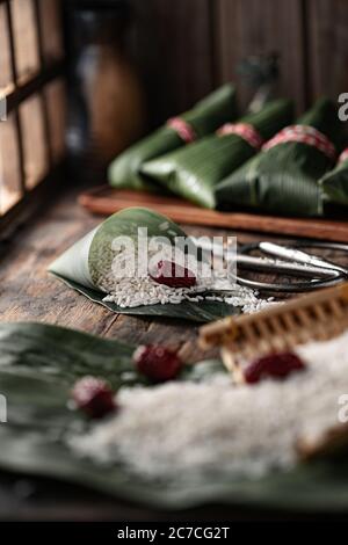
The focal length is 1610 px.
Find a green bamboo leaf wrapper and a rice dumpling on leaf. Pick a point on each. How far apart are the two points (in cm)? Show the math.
Green bamboo leaf wrapper: at (102, 256), depth ~ 107.7 cm
Rice dumpling on leaf: at (144, 270), depth ~ 107.4 cm
Difference in the image plane ~ 2.9 cm
Depth difference = 107.7 - 107.4 = 0.3 cm
Distance = sqrt(difference in the image plane**2 + depth difference**2) = sqrt(2.9**2 + 0.3**2) = 2.9 cm
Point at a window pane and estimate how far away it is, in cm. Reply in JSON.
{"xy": [34, 140], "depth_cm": 134.6}
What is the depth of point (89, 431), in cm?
88.4
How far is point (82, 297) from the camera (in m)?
1.093
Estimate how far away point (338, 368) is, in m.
0.909
